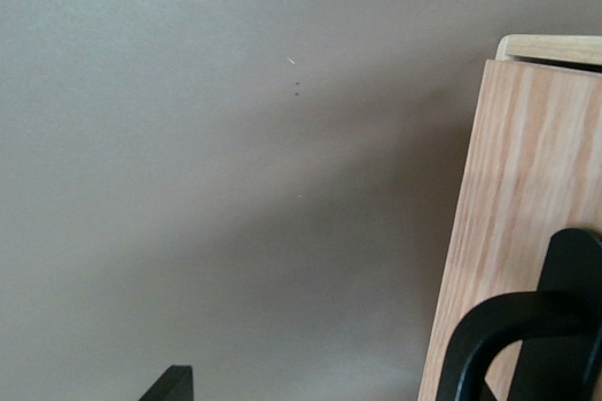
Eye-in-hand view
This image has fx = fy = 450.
What lateral offset do the fingertips have to make up to be aligned with the black bar handle seen at (470, 370), in inches? Roughly is fine. Don't use digits.
Answer:
Two inches to the right
If I'm looking through this camera, how far away is the black bar handle seen at (470, 370), in inches? Roughly is fine. Don't use digits.
Answer:
Five inches
